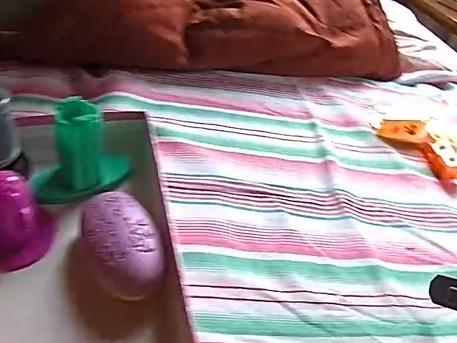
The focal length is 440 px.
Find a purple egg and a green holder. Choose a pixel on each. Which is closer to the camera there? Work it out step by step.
Purple egg: pixel (116, 229), depth ≈ 23.2 cm
Green holder: pixel (85, 171), depth ≈ 27.4 cm
Depths: 23.2 < 27.4
Closer: purple egg
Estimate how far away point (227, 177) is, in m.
0.332
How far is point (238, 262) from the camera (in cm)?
27.4
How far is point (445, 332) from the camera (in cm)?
26.2
